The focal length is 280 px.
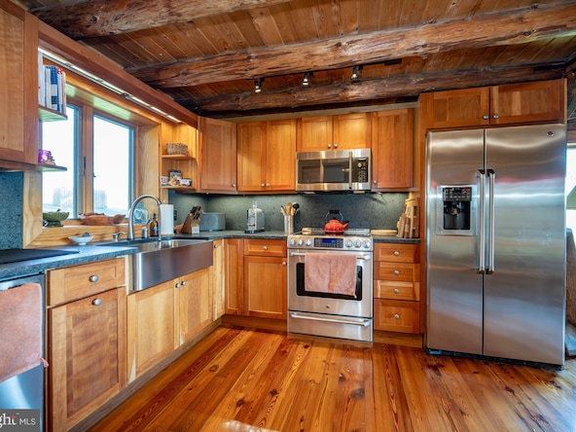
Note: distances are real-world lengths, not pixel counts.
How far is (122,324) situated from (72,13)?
1934 mm

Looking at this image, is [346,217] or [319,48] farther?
[346,217]

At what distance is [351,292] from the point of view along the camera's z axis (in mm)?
2590

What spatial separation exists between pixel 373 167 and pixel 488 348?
73.3 inches

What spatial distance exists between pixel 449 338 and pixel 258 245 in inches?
73.7

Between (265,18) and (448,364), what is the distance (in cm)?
291

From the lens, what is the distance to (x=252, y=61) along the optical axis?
7.45 feet

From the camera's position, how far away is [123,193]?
276 cm

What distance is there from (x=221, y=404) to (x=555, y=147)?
3.01m

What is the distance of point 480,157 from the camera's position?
2.33 m

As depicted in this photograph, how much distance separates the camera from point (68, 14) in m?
1.72

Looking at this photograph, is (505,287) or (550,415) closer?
(550,415)

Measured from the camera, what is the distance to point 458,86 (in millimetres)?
2570

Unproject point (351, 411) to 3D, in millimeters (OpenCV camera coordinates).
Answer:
(378, 1169, 1704)

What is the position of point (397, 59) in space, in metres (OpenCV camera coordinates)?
(0.91, -1.31, 2.39)

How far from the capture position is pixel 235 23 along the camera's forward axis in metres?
1.94

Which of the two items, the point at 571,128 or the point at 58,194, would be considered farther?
the point at 571,128

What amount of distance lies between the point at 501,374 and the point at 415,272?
0.91 m

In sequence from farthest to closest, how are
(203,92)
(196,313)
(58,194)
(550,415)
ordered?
(203,92), (196,313), (58,194), (550,415)

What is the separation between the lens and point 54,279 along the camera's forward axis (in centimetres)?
128

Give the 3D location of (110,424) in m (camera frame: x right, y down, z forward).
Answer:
(-0.99, 1.16, 1.55)

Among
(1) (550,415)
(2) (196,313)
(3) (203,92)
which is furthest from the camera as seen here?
(3) (203,92)

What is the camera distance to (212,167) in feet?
10.4
